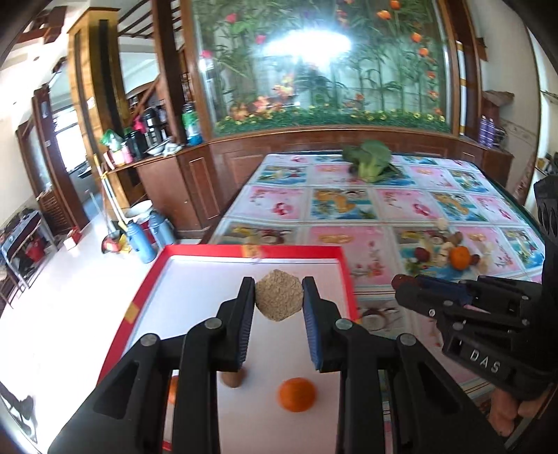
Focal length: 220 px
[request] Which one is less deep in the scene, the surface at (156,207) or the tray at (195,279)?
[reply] the tray at (195,279)
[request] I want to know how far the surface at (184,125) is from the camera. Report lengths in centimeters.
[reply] 129.4 cm
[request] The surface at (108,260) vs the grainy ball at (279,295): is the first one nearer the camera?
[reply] no
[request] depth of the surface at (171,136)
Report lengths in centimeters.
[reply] 134.1 cm
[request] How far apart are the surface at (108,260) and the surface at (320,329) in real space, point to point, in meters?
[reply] 2.238 m
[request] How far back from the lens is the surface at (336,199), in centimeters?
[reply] 42.7 cm
